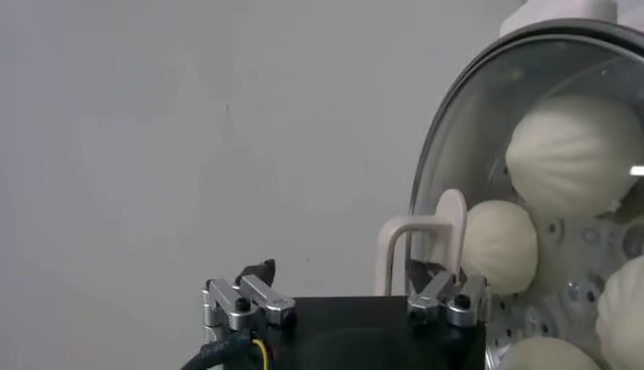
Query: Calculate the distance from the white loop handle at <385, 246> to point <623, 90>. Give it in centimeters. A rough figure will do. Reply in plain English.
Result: My estimate is 17 cm.
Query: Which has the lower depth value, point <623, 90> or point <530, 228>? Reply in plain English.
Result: Pretty sure it's point <623, 90>.
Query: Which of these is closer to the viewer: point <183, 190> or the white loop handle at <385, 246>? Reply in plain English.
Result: The nearer one is the white loop handle at <385, 246>.
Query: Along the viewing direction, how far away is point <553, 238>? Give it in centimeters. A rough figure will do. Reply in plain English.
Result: 24 cm or so.
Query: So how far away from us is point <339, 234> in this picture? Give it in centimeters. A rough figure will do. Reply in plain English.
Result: Close to 52 cm.
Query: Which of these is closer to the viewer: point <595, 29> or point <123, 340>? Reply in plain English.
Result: Point <595, 29> is closer to the camera.
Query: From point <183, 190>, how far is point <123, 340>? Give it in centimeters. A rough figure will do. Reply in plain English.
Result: Around 26 cm.
